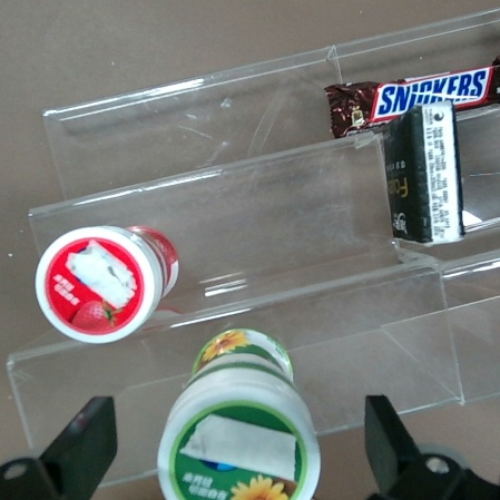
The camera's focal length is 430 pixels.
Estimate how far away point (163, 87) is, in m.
0.355
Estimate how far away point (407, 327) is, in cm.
22.8
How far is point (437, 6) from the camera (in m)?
0.360
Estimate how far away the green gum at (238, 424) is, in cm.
14.5
